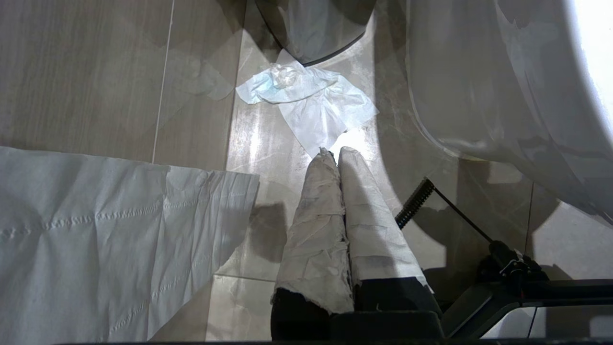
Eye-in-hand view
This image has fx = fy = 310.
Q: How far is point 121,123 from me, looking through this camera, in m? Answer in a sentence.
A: In this image, the depth of point 121,123 is roughly 0.304 meters.
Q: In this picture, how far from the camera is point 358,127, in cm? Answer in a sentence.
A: The camera is separated from point 358,127 by 64.5 centimeters.
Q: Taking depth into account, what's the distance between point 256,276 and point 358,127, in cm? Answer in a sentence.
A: The distance of point 256,276 from point 358,127 is about 37.2 centimeters.
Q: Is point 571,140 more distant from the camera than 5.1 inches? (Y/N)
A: Y
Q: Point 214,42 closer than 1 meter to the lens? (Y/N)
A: Y
